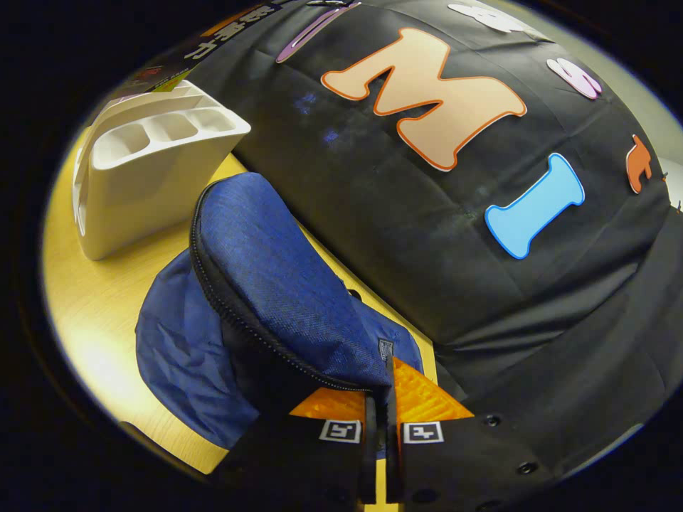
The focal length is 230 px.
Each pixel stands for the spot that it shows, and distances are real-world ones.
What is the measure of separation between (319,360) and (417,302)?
514 mm

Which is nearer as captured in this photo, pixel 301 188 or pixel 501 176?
pixel 501 176

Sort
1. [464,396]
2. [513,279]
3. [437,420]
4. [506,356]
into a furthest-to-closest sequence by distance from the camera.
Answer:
[464,396] > [506,356] > [513,279] > [437,420]

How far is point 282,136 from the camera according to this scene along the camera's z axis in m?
0.49

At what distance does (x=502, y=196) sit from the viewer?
376 mm

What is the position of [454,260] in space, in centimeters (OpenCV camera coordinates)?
(25.5, 1.1, 47.2)

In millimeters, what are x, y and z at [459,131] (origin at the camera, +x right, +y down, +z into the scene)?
(219, -289, 345)

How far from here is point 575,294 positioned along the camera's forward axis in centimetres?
38.0

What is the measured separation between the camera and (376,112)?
38.5cm

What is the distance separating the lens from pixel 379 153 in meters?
0.43

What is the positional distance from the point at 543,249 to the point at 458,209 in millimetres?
250

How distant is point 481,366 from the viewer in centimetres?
55.8

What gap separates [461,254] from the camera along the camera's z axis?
46.1 cm

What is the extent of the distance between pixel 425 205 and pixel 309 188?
274 millimetres

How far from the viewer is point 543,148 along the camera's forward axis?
11.40 inches

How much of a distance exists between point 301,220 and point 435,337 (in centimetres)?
52.9
